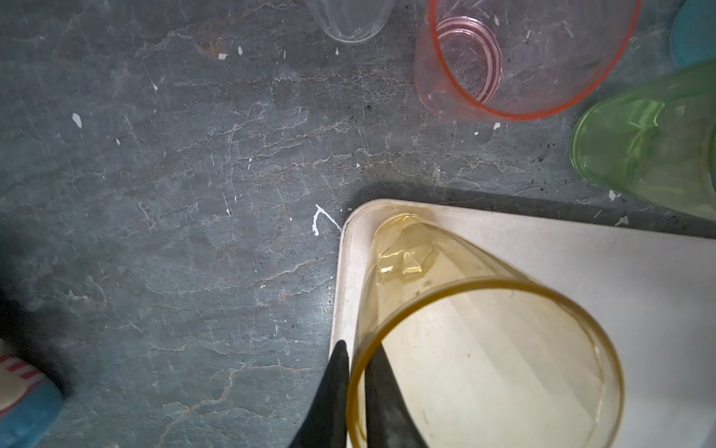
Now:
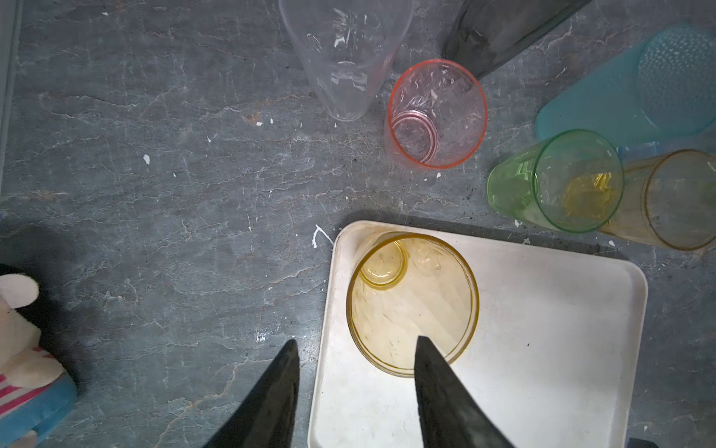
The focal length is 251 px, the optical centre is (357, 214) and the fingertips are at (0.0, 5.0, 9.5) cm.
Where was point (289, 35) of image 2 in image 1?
out of view
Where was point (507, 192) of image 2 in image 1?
[612, 151]
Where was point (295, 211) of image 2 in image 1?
[286, 187]
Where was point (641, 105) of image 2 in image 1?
out of view
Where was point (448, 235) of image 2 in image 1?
[505, 216]
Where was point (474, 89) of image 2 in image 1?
out of view
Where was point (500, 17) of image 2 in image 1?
out of view
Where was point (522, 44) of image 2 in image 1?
out of view
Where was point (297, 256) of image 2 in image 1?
[293, 247]
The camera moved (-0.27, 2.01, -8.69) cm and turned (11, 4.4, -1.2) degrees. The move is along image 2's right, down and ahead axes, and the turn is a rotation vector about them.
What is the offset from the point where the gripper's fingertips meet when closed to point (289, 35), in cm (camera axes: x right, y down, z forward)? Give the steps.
Match in image 1: out of view, so can't triangulate
Depth ≈ 15.6 cm
Right of the camera ≈ -4.3 cm
Down from the camera ≈ -10.4 cm
Offset = (right, down, depth) − fingertips = (-4.3, -10.4, 15.6) − (0.0, 5.0, 9.5) = (-4.3, -15.4, 6.1) cm
Between the fingers? no
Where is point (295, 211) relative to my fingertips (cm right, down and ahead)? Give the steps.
Match in image 1: (286, 187)
Lens distortion: small
Corrected for the turn = (286, 187) rotated by (-11, -4.4, 1.2) degrees = (265, 234)
Parallax in x = 265 − 295 = -30 px
Pixels from centre = 265 − 357 = -92 px
Depth = (focal length × move right − pixels from centre × move ahead) / parallax = (251 × (-0.27) − (-92) × (-8.69)) / (-30) = (-67.77 − 799.48) / (-30) = -867.25 / (-30) = 28.9 cm
Right of the camera = (x − centre x) × depth / focal length = (295 − 357) × 28.9 / 251 = -7.1 cm
Down from the camera = (y − centre y) × depth / focal length = (211 − 214) × 28.9 / 251 = -0.3 cm
Offset = (right, down, depth) − fingertips = (-7.1, -0.3, 28.9) − (0.0, 5.0, 9.5) = (-7.1, -5.3, 19.4) cm
Between the fingers? no
